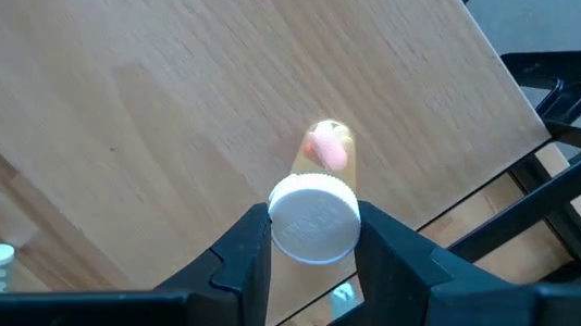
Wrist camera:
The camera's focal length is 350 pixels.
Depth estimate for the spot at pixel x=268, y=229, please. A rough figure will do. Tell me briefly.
Somewhere near 89 mm.
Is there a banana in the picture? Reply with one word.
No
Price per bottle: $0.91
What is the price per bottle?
The price per bottle is $0.91.
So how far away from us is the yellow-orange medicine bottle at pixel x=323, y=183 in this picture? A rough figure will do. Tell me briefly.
Maybe 93 mm.
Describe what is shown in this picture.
A black gripper is at the white cap of a small amber bottle with something pink inside, above a light wood-grain surface.
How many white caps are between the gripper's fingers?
There is one white cap between the gripper's fingers.
